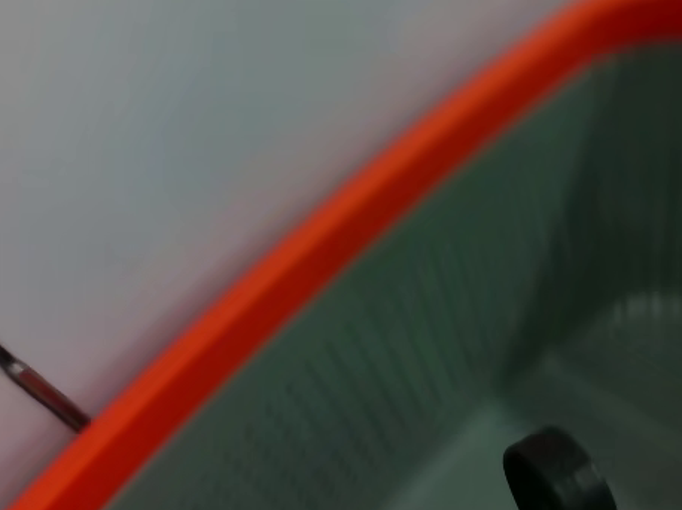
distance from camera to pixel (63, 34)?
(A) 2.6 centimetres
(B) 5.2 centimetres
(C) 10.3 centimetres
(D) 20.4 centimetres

D

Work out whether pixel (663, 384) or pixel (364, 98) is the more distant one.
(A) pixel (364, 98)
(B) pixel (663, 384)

B

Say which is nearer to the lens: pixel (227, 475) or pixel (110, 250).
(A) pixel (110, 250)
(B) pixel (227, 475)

A

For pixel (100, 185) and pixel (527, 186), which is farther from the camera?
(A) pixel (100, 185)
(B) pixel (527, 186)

B

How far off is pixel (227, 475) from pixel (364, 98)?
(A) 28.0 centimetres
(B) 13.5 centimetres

B

